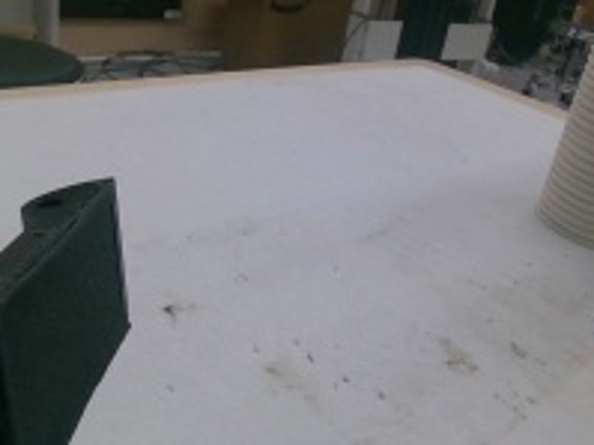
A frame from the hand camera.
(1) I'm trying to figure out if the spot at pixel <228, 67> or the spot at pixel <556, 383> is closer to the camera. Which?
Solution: The spot at pixel <556, 383>.
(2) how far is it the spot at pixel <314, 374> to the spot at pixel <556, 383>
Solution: 9.9 centimeters.
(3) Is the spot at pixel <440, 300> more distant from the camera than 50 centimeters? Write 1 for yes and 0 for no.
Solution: 0
